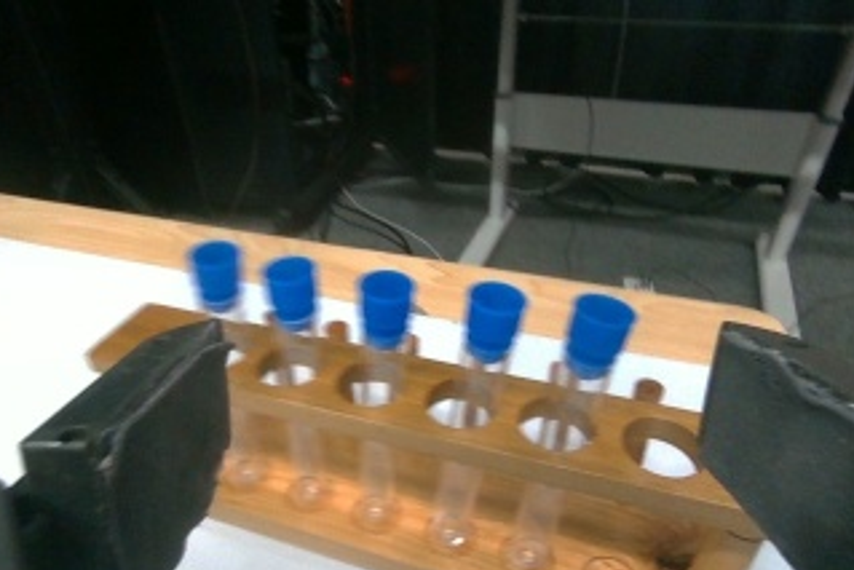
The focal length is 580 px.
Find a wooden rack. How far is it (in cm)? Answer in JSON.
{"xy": [483, 464], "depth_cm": 17.1}
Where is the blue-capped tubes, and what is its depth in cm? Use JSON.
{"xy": [389, 306], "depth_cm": 16.1}
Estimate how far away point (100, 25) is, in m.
1.33
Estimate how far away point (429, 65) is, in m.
1.51
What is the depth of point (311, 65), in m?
1.88
